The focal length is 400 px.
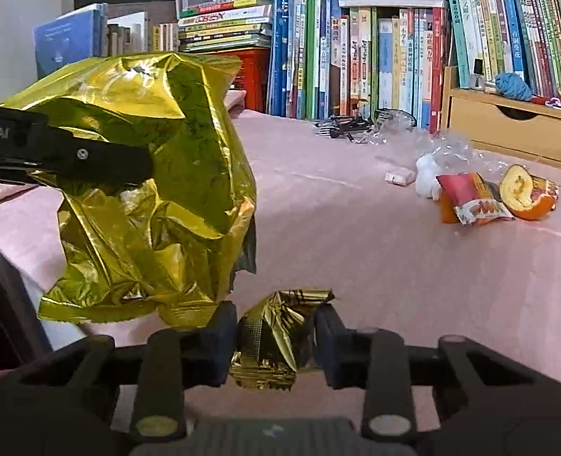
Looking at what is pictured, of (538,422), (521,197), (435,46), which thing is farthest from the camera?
(435,46)

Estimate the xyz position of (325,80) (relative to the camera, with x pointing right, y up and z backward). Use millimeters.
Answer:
(90, 293, -755)

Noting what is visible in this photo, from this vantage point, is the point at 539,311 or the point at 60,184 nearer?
the point at 60,184

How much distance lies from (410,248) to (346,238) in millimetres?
55

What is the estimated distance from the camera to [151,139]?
0.610ft

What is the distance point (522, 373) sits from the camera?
2.63 inches

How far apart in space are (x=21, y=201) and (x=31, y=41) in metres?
0.500

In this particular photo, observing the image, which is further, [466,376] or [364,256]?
[364,256]

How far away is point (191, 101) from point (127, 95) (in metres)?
0.032

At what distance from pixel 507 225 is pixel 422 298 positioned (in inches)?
6.34

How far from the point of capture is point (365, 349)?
0.093 m

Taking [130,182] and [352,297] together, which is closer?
[130,182]

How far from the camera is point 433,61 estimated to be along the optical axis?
23.95 inches

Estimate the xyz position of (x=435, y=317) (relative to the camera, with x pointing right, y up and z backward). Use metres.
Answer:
(0.100, -0.058, -0.240)

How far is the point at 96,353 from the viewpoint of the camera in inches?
3.09

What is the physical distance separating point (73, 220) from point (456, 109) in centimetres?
62.2

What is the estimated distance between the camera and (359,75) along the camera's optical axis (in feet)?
2.373

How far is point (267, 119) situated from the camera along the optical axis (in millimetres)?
757

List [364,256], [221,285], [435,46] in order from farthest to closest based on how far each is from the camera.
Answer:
[435,46], [364,256], [221,285]

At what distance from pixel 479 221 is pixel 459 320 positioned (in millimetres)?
141

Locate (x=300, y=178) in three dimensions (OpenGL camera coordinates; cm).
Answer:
(2.3, 5.7, -45.9)

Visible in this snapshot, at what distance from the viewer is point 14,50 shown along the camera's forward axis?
0.652 m

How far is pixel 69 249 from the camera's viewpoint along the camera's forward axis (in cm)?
19.5
